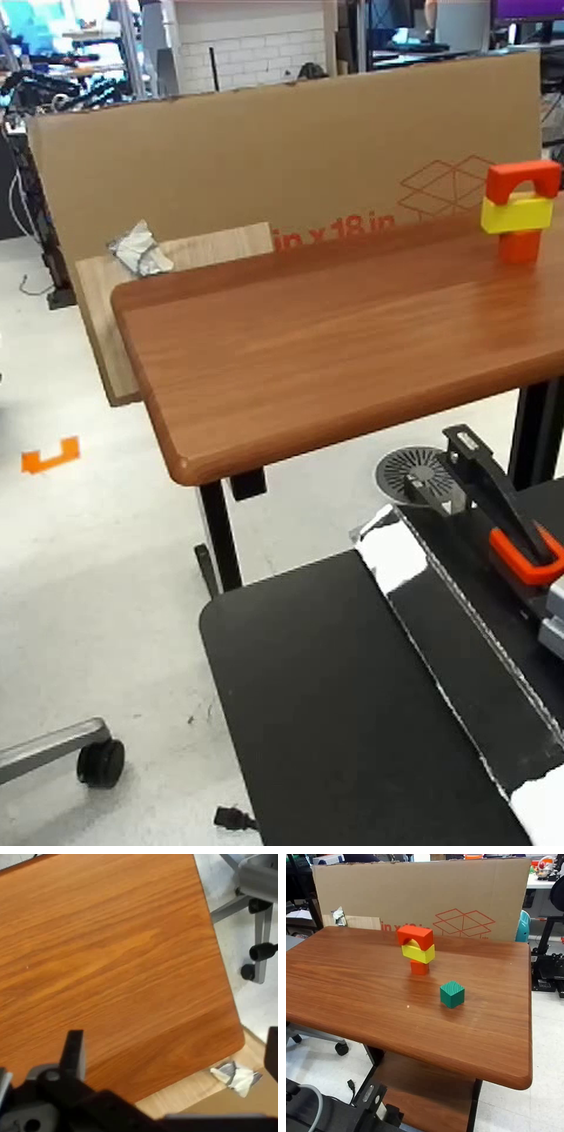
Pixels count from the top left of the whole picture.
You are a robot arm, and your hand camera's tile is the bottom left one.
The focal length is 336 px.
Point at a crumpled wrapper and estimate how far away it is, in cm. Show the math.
Location: (236, 1077)
Endpoints: (226, 1085), (241, 1065)
Apparent size = √((241 - 226)² + (1085 - 1065)²) = 25 px
Real size ≈ 3.7 cm
Depth = focal length · real size / apparent size = 336 · 3.7 / 25 = 49.7 cm
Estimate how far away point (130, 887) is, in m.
0.395
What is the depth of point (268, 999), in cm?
128.2
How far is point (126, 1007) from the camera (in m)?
0.435
